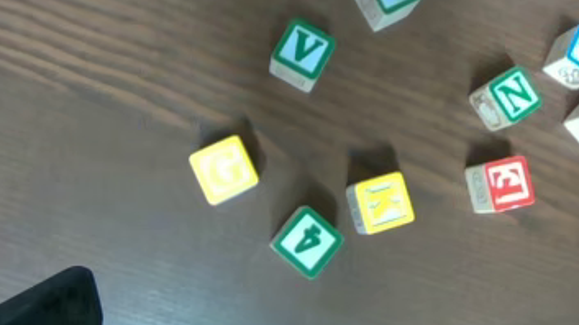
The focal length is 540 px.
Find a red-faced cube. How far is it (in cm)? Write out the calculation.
Pixel: (499, 178)
Edges: (469, 193), (528, 179)
Size in the image = √((528 - 469)² + (193 - 179)²) = 61 px
Physical size ≈ 3.8 cm
Distance from the camera = focal length · physical size / size in the image = 540 · 3.8 / 61 = 33.6 cm
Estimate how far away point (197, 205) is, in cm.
32.2
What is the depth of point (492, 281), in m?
0.35
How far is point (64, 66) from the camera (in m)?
0.32
